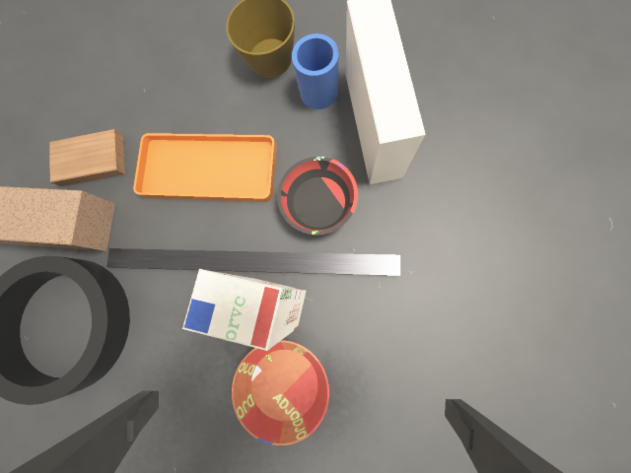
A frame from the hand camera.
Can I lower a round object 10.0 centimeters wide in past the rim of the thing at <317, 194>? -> No.
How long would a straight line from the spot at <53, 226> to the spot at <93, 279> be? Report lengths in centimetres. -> 4.4
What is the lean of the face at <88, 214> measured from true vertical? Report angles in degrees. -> 0
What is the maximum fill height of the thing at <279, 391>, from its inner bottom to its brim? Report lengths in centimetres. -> 1.6
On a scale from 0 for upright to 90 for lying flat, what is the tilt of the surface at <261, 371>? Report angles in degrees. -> 90
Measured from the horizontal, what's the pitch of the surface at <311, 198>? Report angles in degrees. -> 0
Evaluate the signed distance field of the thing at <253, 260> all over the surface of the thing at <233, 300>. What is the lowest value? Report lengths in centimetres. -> 0.5
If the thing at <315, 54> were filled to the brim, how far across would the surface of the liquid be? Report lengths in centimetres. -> 2.5
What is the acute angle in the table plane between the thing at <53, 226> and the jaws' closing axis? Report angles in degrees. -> 2
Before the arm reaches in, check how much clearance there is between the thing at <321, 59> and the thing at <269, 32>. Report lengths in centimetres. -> 1.1
